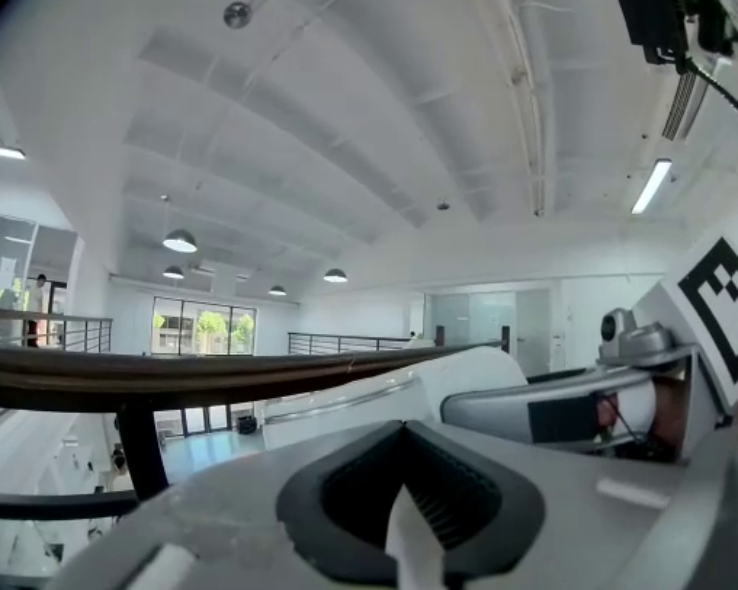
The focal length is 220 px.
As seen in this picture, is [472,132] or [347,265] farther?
[347,265]

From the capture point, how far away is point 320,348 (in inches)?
262.33

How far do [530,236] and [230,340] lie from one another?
8.10 meters

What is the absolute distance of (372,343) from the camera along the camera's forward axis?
5537mm

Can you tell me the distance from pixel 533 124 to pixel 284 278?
7.20 m

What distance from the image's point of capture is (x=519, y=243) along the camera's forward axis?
350.0 centimetres

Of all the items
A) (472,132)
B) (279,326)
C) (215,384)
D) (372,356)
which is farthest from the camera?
(279,326)

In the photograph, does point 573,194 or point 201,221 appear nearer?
point 573,194

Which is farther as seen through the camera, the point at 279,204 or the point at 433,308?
the point at 433,308

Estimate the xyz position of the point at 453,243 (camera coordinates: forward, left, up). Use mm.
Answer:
(4335, -1764, 1107)

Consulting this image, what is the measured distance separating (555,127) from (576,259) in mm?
2343

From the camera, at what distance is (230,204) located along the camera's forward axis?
402.6cm

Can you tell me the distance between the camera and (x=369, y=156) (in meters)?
3.04

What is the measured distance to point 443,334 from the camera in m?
4.42

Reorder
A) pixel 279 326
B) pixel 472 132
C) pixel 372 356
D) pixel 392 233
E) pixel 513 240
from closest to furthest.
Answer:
pixel 372 356
pixel 472 132
pixel 513 240
pixel 392 233
pixel 279 326

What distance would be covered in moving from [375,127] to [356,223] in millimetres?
2626

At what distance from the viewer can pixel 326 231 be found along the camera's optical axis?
5.29 meters

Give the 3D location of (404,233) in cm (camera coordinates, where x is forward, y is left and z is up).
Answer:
(508.5, -82.7, 148.0)

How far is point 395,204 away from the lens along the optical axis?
13.338 feet

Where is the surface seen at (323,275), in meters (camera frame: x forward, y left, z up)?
(6.823, 1.424, 0.611)

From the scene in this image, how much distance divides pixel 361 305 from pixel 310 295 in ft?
7.15

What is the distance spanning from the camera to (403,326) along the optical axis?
5034 millimetres

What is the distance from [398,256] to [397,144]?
270.4 cm
